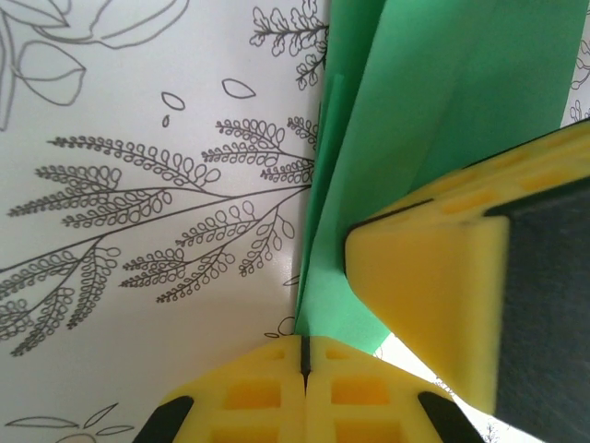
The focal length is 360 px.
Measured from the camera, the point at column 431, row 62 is 0.09 meters away.
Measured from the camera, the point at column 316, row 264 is 0.09 meters away.
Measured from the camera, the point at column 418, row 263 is 0.07 meters away.
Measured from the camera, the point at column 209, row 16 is 0.07 meters away.
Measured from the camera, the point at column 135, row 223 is 0.07 meters away.
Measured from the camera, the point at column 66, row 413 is 0.07 meters away.
